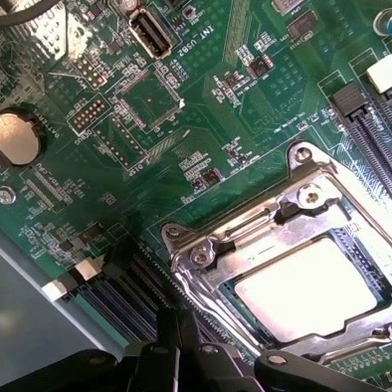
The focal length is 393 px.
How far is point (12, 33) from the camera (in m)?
0.132
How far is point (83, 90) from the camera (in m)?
0.137
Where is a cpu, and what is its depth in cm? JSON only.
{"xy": [304, 291], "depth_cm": 14.9}
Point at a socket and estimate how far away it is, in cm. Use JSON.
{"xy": [304, 256], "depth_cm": 14.2}
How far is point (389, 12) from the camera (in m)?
0.109
